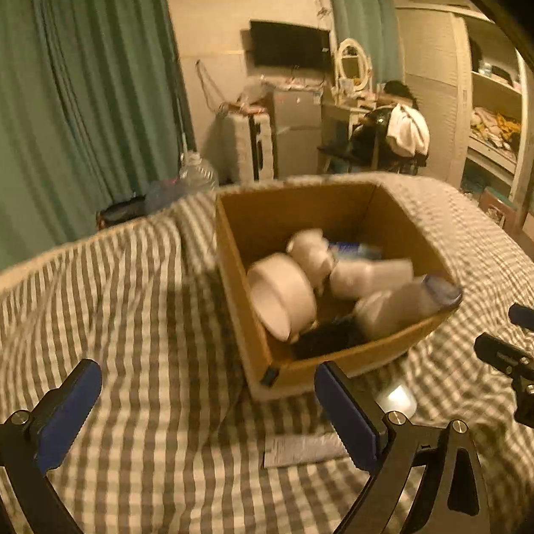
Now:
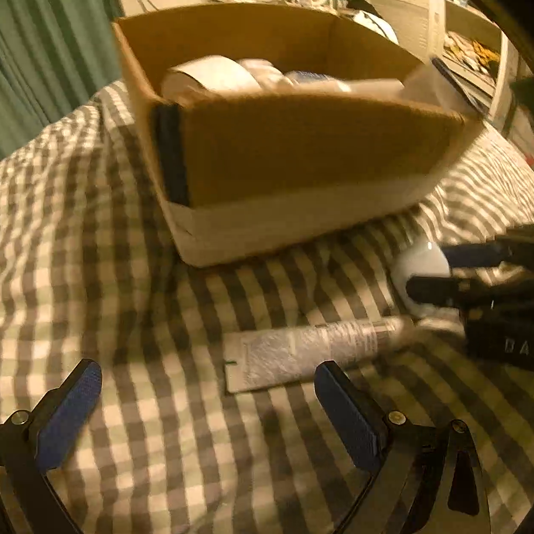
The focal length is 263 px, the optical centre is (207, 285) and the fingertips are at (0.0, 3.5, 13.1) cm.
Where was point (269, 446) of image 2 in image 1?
[285, 497]
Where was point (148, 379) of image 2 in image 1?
[221, 456]
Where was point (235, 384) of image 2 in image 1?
[268, 463]
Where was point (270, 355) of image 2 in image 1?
[290, 448]
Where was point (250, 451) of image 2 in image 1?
[273, 500]
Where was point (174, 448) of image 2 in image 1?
[228, 496]
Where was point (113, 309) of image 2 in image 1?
[206, 418]
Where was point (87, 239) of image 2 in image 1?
[193, 373]
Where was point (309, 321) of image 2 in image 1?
[315, 432]
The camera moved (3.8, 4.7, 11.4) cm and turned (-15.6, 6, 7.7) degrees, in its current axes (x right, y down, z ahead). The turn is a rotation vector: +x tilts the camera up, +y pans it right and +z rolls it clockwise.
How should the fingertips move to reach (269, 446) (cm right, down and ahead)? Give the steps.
Match in image 1: (285, 497)
Lens distortion: too large to triangulate
Estimated depth ≈ 11.3 cm
Right of the camera ≈ 3.2 cm
Down from the camera ≈ 8.2 cm
From the fingertips = (right, down, depth) − fingertips = (3.2, 8.2, 11.3) − (0.0, 3.5, 13.1) = (3.2, 4.7, -1.8) cm
Would closing now pinch that exact spot? no
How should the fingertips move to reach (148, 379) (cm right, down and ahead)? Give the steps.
Match in image 1: (221, 456)
Lens distortion: too large to triangulate
Estimated depth ≈ 13.1 cm
Right of the camera ≈ -3.1 cm
Down from the camera ≈ 5.0 cm
From the fingertips = (right, down, depth) − fingertips = (-3.1, 5.0, 13.1) − (0.0, 3.5, 13.1) = (-3.1, 1.5, 0.0) cm
Would closing now pinch that exact spot? maybe
